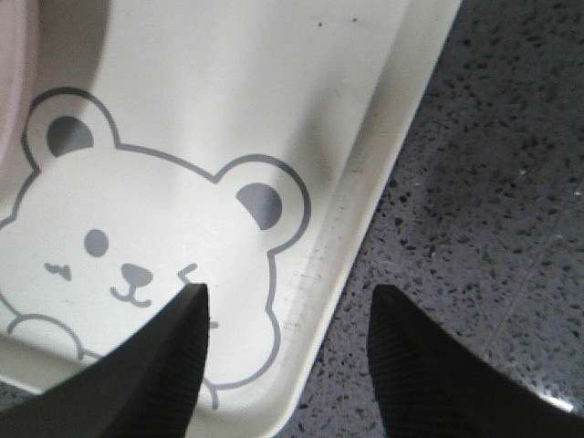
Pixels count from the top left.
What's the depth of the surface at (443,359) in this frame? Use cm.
about 8.3 cm

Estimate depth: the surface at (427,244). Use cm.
about 15.6 cm

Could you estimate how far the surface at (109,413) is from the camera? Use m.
about 0.063 m

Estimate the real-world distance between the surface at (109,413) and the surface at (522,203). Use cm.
about 13.5 cm

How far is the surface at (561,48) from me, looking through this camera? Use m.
about 0.139 m

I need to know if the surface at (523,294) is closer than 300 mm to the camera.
yes

